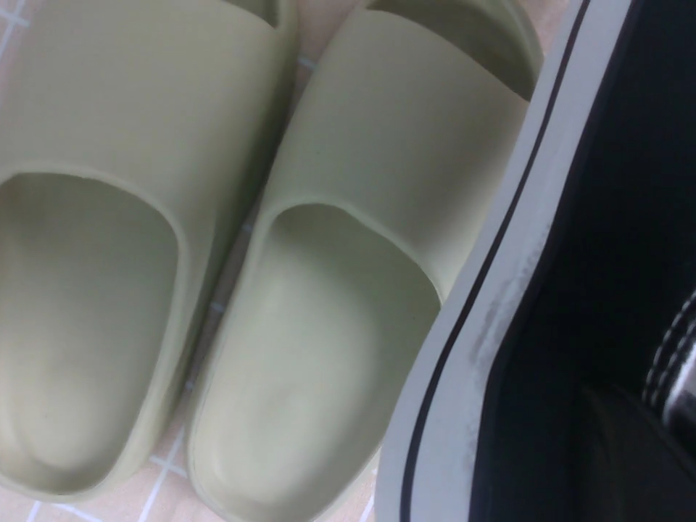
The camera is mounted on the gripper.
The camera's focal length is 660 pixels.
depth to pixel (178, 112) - 23.5 centimeters
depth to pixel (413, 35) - 25.1 centimeters
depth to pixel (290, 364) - 29.1 centimeters
